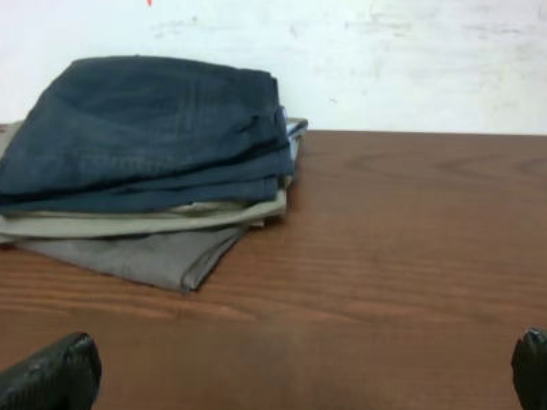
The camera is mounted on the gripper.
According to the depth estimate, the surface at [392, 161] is 518 mm from the camera.
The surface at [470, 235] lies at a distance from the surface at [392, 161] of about 154 mm.
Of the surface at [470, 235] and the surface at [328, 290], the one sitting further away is the surface at [470, 235].
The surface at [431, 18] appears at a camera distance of 503 mm.
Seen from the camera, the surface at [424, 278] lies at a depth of 349 mm.
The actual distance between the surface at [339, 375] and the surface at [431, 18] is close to 426 mm.
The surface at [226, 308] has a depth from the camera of 330 mm.
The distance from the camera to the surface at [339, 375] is 277 mm.
